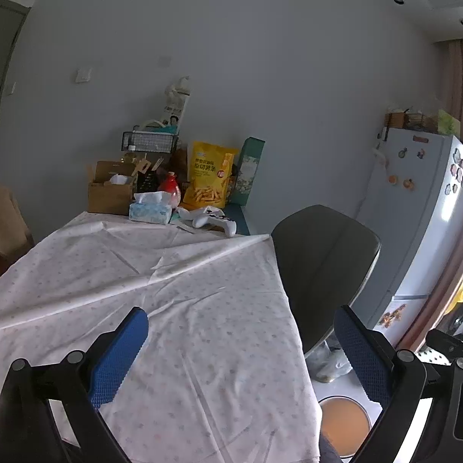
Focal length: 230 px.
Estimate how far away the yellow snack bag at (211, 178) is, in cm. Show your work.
Actual span ~ 18.7 cm
Edge pixels: (188, 173), (229, 182)
Span in the image = sqrt((229 - 188)**2 + (182 - 173)**2) = 42 px
Depth = focal length * actual span / span in the image = 230 * 18.7 / 42 = 102.4 cm
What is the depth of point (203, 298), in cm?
48.7
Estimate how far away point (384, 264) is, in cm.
108.0
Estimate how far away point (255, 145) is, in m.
1.073
